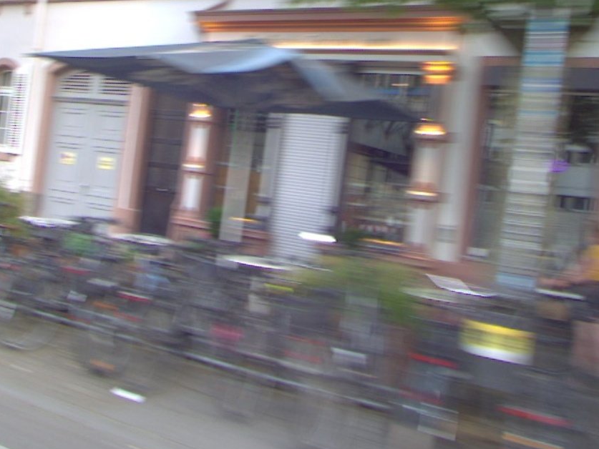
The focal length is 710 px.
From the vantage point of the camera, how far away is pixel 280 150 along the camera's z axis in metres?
11.6

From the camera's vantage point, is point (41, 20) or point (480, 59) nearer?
point (480, 59)

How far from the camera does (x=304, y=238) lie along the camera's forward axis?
1138cm

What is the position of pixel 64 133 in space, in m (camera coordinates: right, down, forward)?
(-4.85, -1.81, 14.23)

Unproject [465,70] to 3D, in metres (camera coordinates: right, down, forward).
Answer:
(2.38, -2.14, 10.28)

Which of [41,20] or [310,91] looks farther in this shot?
[41,20]

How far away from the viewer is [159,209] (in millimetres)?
12729

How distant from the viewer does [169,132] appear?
12.9m

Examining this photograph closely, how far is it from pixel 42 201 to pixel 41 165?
2.34 feet

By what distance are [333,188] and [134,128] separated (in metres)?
4.33

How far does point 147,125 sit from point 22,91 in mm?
3321

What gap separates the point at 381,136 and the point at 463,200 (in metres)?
6.15

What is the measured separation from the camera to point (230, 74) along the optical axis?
5625mm

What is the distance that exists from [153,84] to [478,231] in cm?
521

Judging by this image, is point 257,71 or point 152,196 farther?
point 152,196

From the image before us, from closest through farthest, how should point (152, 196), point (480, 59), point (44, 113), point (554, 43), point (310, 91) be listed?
point (554, 43) → point (310, 91) → point (480, 59) → point (152, 196) → point (44, 113)

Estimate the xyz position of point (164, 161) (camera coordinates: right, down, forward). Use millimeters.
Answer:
(-2499, -1116, 12939)

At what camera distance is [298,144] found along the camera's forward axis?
37.8 ft

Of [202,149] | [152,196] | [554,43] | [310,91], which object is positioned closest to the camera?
[554,43]

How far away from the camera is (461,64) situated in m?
10.3

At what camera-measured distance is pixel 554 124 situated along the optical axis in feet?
17.8

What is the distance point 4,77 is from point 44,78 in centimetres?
232

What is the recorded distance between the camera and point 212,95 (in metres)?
7.14
